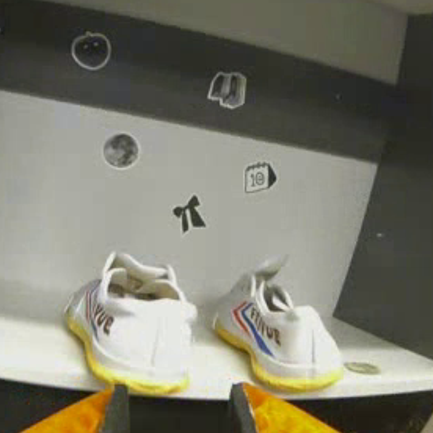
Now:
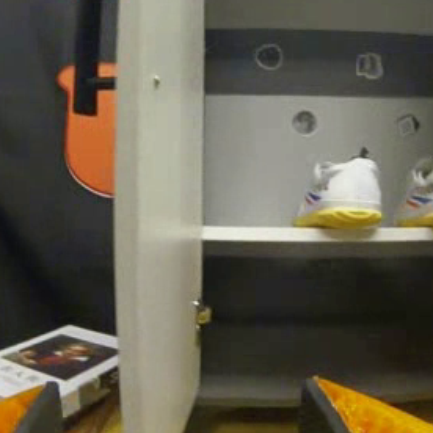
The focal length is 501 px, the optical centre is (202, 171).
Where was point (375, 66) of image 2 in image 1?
[236, 92]
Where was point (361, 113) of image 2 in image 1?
[201, 151]
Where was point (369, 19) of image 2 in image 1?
[246, 24]
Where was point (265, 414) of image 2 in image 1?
out of view
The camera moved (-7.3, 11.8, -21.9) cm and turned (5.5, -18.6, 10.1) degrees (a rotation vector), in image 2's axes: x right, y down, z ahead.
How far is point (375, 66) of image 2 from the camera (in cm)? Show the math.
Same point in image 1: (236, 92)
Lens distortion: too large to triangulate
Estimated depth ≈ 76.3 cm
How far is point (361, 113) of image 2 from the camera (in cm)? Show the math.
Same point in image 1: (201, 151)
Lens distortion: too large to triangulate
Estimated depth ≈ 77.3 cm
